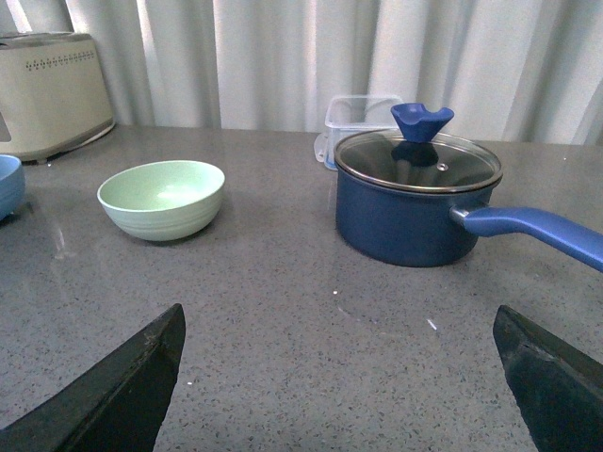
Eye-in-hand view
How far are the fingers' ends from the green bowl near (155, 188)? (Unit: cm)
42.2 centimetres
